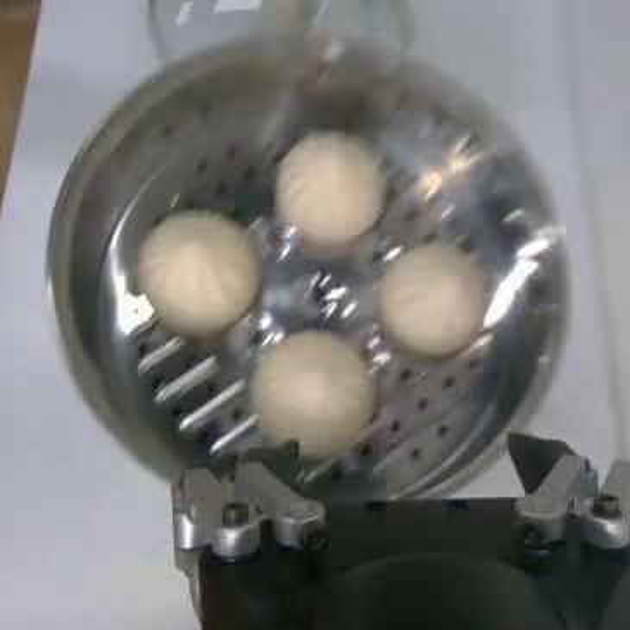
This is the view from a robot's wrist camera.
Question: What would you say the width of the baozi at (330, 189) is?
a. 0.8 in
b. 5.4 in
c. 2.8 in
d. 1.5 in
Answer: c. 2.8 in

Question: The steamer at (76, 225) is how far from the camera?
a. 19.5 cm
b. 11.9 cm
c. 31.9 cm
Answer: c. 31.9 cm

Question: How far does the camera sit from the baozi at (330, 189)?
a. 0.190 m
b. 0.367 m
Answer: b. 0.367 m

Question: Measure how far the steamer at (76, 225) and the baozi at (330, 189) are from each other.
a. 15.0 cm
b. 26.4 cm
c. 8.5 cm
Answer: a. 15.0 cm

